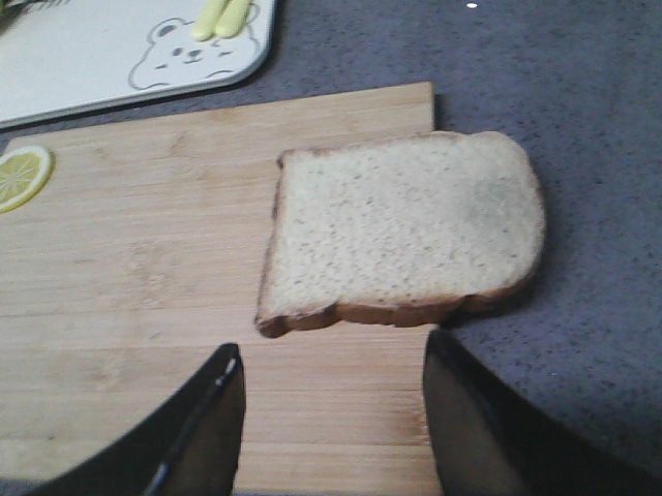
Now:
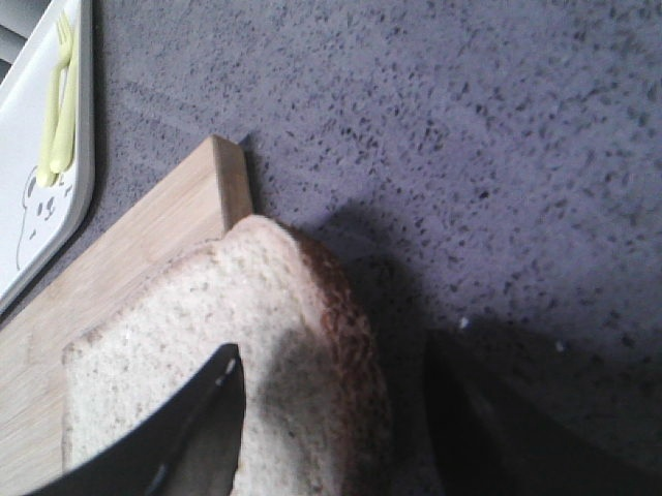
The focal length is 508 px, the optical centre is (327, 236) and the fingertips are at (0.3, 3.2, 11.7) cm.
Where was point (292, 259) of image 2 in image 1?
[520, 160]
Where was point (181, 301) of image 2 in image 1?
[423, 155]
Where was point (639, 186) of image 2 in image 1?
out of view
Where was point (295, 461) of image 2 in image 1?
[503, 242]
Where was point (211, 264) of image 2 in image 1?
[454, 144]
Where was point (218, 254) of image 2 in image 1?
[461, 141]
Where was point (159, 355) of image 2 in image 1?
[396, 177]
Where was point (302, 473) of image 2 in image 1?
[507, 248]
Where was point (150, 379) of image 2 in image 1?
[385, 187]
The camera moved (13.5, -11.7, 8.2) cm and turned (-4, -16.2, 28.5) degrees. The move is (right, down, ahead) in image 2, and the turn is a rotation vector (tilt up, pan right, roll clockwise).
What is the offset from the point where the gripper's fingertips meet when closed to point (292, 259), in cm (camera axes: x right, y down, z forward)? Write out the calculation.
Same point in image 1: (520, 160)
Lens distortion: small
With the camera's turn undone = (520, 160) rotated by (4, 16.2, -28.5) degrees = (624, -27)
Disparity in x = 624 − 292 = 332 px
Pixels from centre = 624 − 327 = 297 px
Depth = (focal length × move right − pixels from centre × move ahead) / disparity = (508 × 13.5 − 297 × 8.2) / 332 = (6858 − 2435.4) / 332 = 4422.6 / 332 = 13.3 cm
Right of the camera = (x − centre x) × depth / focal length = (292 − 327) × 13.3 / 508 = -0.9 cm
Down from the camera = (y − centre y) × depth / focal length = (259 − 236) × 13.3 / 508 = 0.6 cm
From the fingertips = (right, down, depth) − fingertips = (-0.9, 0.6, 13.3) − (0.3, 3.2, 11.7) = (-1.2, -2.6, 1.6) cm
Between the fingers? no
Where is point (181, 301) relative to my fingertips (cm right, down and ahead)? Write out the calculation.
Same point in image 1: (423, 155)
Lens distortion: small
With the camera's turn undone = (423, 155) rotated by (4, 16.2, -28.5) degrees = (514, 33)
Disparity in x = 514 − 181 = 333 px
Pixels from centre = 514 − 327 = 187 px
Depth = (focal length × move right − pixels from centre × move ahead) / disparity = (508 × 13.5 − 187 × 8.2) / 333 = (6858 − 1533.4) / 333 = 5324.6 / 333 = 16.0 cm
Right of the camera = (x − centre x) × depth / focal length = (181 − 327) × 16.0 / 508 = -4.6 cm
Down from the camera = (y − centre y) × depth / focal length = (301 − 236) × 16.0 / 508 = 2.0 cm
From the fingertips = (right, down, depth) − fingertips = (-4.6, 2.0, 16.0) − (0.3, 3.2, 11.7) = (-4.9, -1.2, 4.3) cm
Between the fingers? no
